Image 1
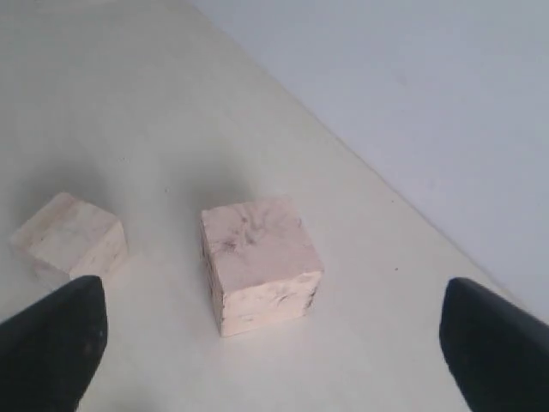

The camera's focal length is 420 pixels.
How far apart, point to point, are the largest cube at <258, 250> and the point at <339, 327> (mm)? 115 millimetres or so.
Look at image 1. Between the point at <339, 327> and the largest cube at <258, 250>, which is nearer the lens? The largest cube at <258, 250> is closer.
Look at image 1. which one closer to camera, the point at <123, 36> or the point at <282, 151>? The point at <282, 151> is closer.
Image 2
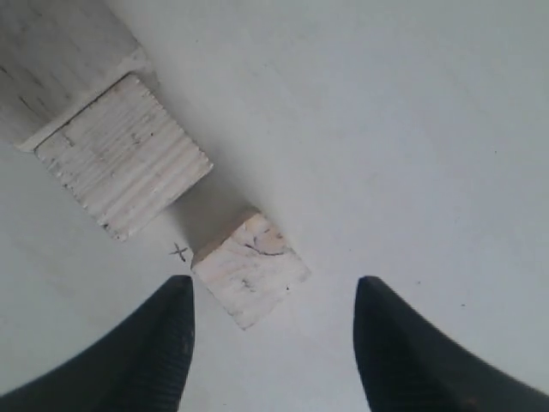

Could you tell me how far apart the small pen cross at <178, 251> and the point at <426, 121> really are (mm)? Roughly 151 millimetres in a straight line.
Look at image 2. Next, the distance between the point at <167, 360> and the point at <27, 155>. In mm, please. Close to 157 millimetres.
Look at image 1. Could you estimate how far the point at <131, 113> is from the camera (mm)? The depth is 530 millimetres.
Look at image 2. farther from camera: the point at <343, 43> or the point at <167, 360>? The point at <343, 43> is further away.
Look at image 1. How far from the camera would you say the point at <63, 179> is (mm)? Depth: 450 millimetres.
